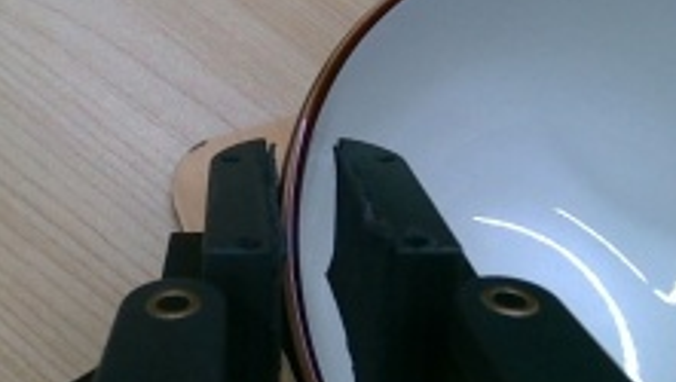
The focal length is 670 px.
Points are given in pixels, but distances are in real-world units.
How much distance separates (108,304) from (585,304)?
0.10 meters

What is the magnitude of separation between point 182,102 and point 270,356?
0.341 feet

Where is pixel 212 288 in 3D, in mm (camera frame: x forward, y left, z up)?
(70, 13, -10)

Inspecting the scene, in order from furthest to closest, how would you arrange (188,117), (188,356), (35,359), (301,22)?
(301,22)
(188,117)
(35,359)
(188,356)

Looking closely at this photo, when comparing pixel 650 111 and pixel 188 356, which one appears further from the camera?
pixel 650 111

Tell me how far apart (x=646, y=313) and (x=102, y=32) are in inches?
5.67

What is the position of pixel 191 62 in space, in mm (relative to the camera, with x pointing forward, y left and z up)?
(170, 39, 34)

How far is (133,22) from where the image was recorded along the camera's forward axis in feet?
0.56

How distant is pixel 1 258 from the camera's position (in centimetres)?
13.9

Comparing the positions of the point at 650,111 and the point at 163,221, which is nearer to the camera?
the point at 650,111

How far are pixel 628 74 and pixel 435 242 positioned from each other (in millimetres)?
62

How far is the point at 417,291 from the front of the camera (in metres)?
0.07

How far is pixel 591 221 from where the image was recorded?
144 millimetres

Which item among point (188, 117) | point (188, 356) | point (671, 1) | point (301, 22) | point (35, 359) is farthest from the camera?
point (301, 22)

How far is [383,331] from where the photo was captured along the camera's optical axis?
2.92 inches

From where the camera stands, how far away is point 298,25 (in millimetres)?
183

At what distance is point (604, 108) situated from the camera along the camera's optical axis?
0.403ft

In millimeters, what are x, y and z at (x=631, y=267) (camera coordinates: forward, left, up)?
(148, -60, -16)

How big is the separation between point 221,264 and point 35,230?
0.290ft

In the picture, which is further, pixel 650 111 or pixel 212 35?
pixel 212 35

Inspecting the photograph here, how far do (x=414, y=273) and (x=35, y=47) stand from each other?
131mm

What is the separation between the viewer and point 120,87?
0.16 m

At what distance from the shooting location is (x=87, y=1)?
170 millimetres
